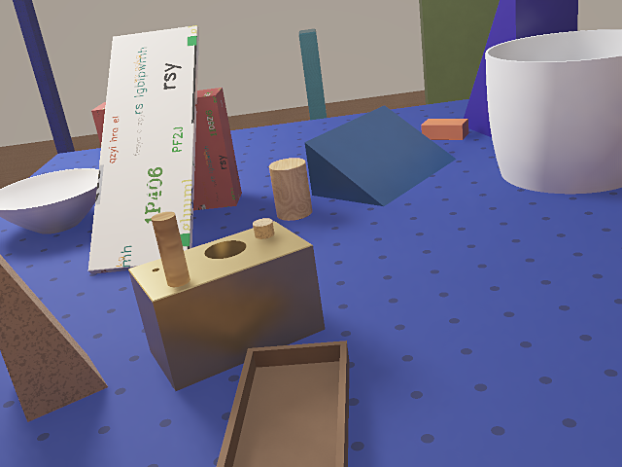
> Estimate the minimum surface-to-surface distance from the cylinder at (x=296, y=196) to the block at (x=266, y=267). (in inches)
5 inches
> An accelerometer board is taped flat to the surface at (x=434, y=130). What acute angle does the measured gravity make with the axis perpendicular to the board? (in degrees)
90 degrees
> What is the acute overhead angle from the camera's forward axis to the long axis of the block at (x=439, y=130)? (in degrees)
59 degrees
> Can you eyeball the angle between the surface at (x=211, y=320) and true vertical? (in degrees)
0 degrees
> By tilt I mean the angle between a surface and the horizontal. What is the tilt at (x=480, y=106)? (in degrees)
90 degrees
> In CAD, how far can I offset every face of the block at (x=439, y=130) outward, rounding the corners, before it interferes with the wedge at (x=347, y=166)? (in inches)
2 inches
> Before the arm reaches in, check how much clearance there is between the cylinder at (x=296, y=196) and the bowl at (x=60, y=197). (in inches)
6 inches
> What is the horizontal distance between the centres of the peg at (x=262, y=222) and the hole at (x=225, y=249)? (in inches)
1 inch
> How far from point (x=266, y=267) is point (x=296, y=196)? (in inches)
8 inches
